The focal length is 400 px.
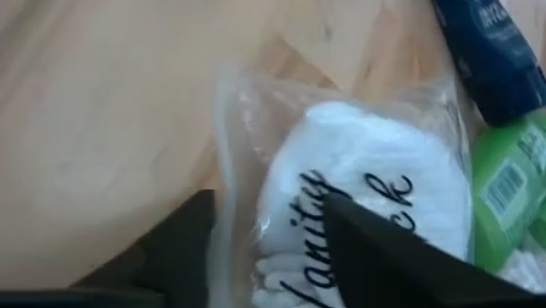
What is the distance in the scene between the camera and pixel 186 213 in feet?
0.292

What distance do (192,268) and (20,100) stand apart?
5.3 centimetres

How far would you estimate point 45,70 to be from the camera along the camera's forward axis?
0.084 meters

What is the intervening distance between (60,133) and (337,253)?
0.071 metres

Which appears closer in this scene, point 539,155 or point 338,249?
point 338,249

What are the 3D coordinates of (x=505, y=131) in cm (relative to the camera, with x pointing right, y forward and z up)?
(9.8, 17.7, 1.0)

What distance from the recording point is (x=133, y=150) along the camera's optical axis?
9.6cm

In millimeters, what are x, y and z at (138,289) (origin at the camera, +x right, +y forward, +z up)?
(-20, 57, -20)

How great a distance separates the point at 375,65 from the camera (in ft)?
0.507

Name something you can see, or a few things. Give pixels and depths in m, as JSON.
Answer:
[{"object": "packets", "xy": [390, 160], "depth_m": 0.119}]

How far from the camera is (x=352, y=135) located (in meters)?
0.113

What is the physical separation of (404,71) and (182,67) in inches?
3.90

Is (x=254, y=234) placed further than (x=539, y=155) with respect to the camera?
No

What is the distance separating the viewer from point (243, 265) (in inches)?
4.10

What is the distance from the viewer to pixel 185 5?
0.350 ft

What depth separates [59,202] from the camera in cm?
8.5

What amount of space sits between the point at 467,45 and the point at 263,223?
135 millimetres
